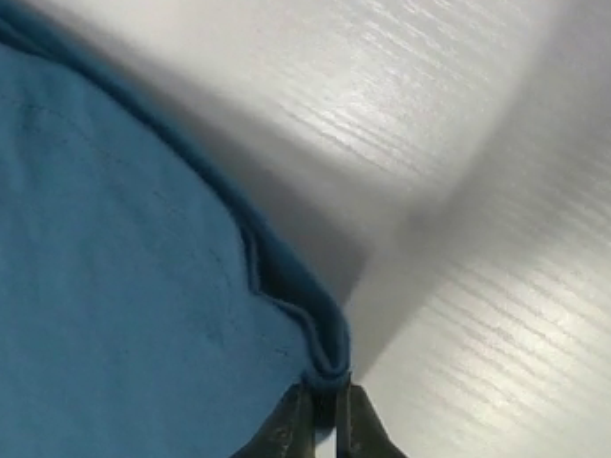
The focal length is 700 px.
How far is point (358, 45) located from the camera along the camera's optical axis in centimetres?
16.0

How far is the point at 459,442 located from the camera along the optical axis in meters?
0.19

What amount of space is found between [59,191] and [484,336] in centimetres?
11.6

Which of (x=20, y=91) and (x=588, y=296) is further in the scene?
(x=20, y=91)

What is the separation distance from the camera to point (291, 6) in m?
0.16

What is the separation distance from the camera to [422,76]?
158 millimetres

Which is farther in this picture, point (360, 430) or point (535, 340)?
point (535, 340)

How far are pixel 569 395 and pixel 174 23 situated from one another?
0.14 m

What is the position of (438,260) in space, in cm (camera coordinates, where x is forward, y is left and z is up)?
(17.3, -3.3, -0.8)

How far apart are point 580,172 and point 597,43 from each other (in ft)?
0.09

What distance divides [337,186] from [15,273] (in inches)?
3.64

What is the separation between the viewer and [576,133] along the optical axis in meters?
0.15

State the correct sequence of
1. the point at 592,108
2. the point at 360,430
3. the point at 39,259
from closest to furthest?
the point at 360,430, the point at 592,108, the point at 39,259

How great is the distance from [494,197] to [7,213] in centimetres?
12.6

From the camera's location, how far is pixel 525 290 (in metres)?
0.17

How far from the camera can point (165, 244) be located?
18.3 centimetres

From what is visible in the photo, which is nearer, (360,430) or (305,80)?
(360,430)

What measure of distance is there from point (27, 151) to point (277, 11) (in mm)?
74

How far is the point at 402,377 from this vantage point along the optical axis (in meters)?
0.19

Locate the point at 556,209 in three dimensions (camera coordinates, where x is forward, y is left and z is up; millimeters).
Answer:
(158, -58, 4)

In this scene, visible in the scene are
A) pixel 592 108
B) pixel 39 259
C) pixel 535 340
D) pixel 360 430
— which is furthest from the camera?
pixel 39 259

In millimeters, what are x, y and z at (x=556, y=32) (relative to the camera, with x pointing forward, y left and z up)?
(146, -52, 41)

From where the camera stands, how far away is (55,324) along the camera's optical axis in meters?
0.20
